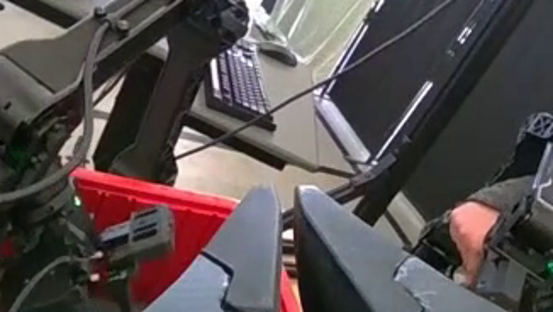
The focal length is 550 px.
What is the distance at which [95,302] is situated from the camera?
1.592 ft

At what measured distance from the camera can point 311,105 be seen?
55.54 inches

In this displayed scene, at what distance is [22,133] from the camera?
0.367m

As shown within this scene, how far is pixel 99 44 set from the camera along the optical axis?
0.427 m

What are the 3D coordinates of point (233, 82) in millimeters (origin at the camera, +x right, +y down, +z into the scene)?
(-102, -170, 1254)

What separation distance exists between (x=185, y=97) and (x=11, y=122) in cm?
28.4

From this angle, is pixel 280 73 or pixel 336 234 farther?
pixel 280 73

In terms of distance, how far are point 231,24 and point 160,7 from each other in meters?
0.096

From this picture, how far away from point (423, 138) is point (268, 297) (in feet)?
2.579

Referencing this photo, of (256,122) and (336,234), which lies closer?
(336,234)

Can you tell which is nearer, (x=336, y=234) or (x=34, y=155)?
(x=336, y=234)

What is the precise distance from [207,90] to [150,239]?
74.2 cm

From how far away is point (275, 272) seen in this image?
0.234ft

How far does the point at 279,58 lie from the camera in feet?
5.389

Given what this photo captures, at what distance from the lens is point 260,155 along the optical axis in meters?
1.142

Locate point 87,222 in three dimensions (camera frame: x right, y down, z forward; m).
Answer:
(-0.163, 0.057, 0.467)

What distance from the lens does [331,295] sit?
8.3cm
